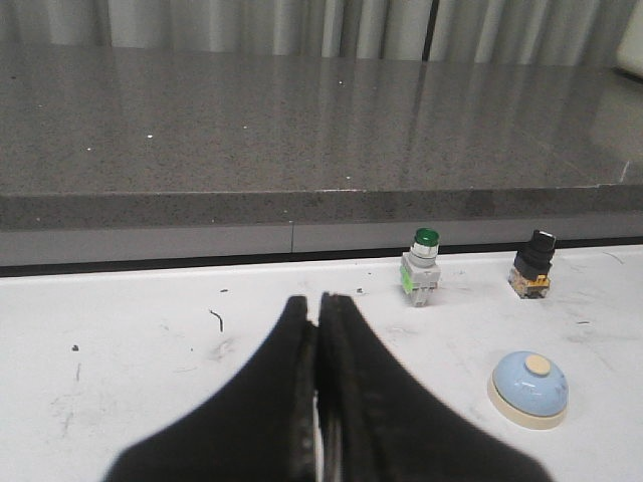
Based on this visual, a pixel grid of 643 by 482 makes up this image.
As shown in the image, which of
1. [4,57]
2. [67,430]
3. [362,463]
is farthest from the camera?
[4,57]

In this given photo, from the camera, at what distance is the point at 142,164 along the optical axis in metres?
0.56

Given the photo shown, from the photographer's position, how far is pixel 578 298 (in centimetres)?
55.9

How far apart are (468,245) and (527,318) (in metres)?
0.13

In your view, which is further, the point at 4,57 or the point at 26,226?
the point at 4,57

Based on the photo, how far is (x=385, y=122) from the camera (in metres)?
0.75

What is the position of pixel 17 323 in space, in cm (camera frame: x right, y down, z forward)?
(-28.3, 9.8, 46.1)

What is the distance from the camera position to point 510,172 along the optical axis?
61.7 cm

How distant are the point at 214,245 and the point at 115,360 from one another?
165mm

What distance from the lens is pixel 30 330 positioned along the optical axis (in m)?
0.46

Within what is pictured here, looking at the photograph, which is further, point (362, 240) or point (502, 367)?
point (362, 240)

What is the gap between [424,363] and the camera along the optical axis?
0.46 meters

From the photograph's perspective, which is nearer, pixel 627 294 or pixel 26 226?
pixel 26 226

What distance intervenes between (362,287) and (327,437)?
458 millimetres

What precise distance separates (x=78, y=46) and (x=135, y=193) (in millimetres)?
674

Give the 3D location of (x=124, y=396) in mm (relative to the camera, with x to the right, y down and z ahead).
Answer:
(-160, 144, 402)

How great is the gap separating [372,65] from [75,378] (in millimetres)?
871

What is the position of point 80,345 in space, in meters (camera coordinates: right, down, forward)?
(-0.216, 0.114, 0.444)

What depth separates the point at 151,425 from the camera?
1.250 ft

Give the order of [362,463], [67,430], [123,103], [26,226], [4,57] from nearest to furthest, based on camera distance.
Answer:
[362,463], [67,430], [26,226], [123,103], [4,57]

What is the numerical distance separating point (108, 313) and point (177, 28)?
2.563ft

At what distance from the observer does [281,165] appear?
0.58 m

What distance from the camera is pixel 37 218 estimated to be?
1.609 feet
